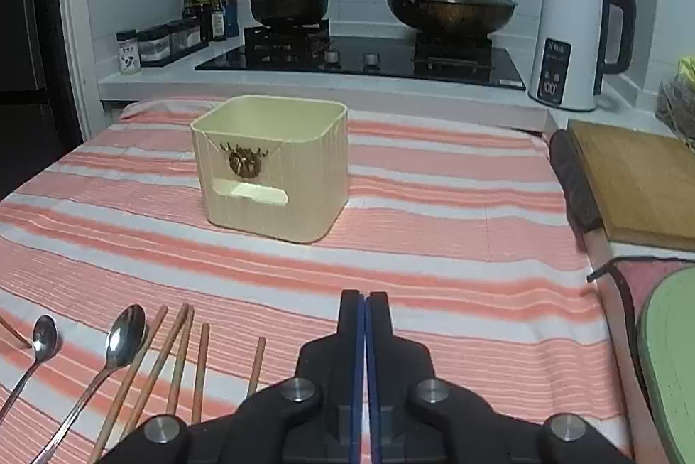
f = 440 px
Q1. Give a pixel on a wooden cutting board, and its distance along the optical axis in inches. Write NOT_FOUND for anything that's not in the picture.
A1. (659, 185), 18 in

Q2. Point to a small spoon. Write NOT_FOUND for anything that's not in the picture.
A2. (46, 338)

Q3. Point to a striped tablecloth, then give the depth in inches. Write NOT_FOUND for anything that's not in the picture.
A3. (439, 235), 20 in

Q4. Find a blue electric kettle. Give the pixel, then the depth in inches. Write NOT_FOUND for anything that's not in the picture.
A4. NOT_FOUND

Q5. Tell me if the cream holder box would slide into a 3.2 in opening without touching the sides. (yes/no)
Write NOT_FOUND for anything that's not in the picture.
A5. No.

